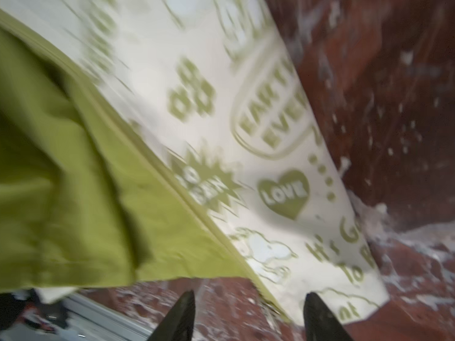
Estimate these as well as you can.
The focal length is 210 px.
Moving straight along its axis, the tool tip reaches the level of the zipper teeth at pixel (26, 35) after 80 mm.
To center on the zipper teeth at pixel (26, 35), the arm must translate left.
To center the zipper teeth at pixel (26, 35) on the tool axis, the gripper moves 124 mm left and 106 mm up.
